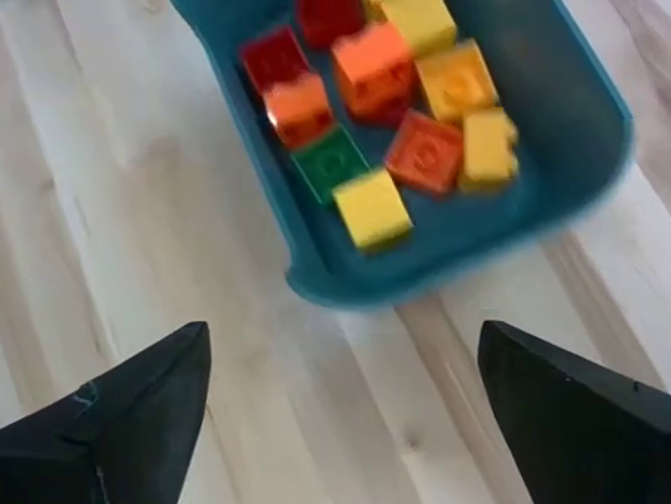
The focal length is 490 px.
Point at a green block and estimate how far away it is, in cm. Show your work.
Location: (331, 162)
Endpoints: (305, 182), (357, 150)
Apparent size = sqrt((357 - 305)^2 + (182 - 150)^2) = 61 px
Physical size ≈ 3.3 cm
Depth = focal length * physical size / apparent size = 490 * 3.3 / 61 = 26.5 cm
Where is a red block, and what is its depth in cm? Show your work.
Location: (272, 54)
Endpoints: (247, 73), (298, 47)
Apparent size = sqrt((298 - 247)^2 + (73 - 47)^2) = 57 px
Physical size ≈ 3.3 cm
Depth = focal length * physical size / apparent size = 490 * 3.3 / 57 = 28.4 cm
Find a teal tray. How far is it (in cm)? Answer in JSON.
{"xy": [561, 101], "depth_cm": 20.8}
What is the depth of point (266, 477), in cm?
26.4
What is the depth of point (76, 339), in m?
0.299
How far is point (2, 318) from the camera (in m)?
0.312
